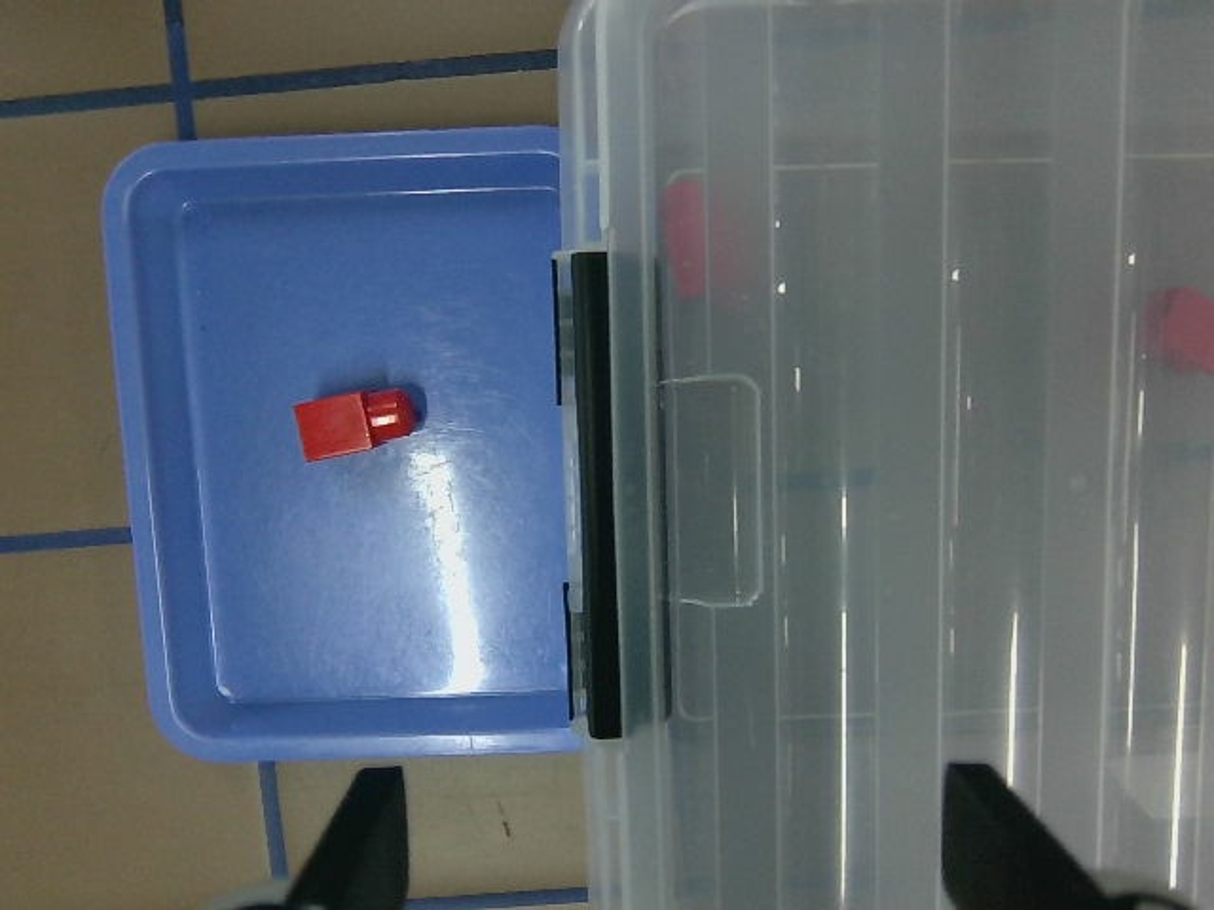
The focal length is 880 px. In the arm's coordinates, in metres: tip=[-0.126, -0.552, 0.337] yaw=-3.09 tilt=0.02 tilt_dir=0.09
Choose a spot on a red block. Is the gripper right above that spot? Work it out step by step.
Red block: at (355, 421)
Where the gripper would land: (653, 568)
Gap right in the image ≈ -0.151 m
Gap up in the image ≈ 0.046 m
Image right, in the arm's axes = (cos(yaw), sin(yaw)) = (cos(-3.09), sin(-3.09)) = (-0.999, -0.052)
Image up, in the arm's axes = (-sin(yaw), cos(yaw)) = (0.052, -0.999)
Move = gap right × image right + gap up × image up = -0.151 × (-0.999, -0.052) + 0.046 × (0.052, -0.999) = (0.153, -0.038) m
Goal = tip + move = (-0.126, -0.552) + (0.153, -0.038) = (0.027, -0.590) m
Length of the move = √(0.153² + (-0.038)²) = 0.158 m
Lined up (within 0.02 m)? 0.158 ≥ 0.02, so no
